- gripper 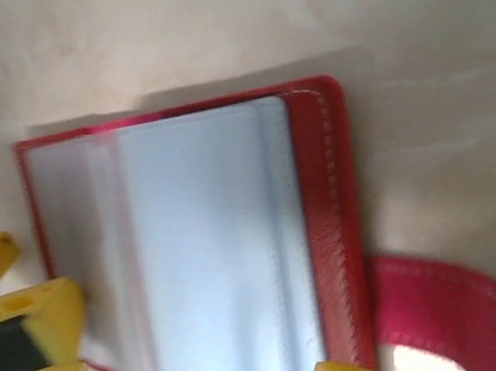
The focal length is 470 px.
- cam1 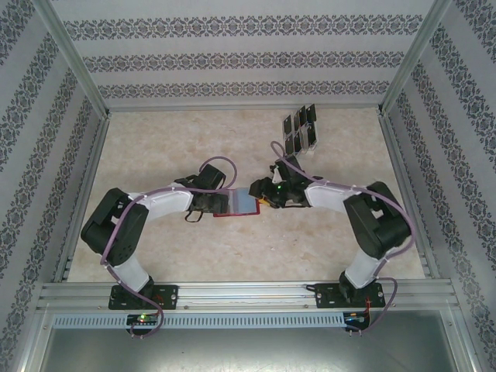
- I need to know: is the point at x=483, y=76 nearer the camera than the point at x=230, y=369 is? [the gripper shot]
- Yes.
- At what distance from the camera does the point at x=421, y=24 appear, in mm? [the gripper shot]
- About 95 mm.
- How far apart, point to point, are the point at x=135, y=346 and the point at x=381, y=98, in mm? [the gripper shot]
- About 126 mm.
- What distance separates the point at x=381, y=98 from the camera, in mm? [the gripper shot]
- About 102 mm.
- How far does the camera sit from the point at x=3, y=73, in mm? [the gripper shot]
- About 210 mm.
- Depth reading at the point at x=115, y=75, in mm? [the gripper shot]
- About 158 mm.
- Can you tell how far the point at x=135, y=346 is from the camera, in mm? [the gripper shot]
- About 171 mm.
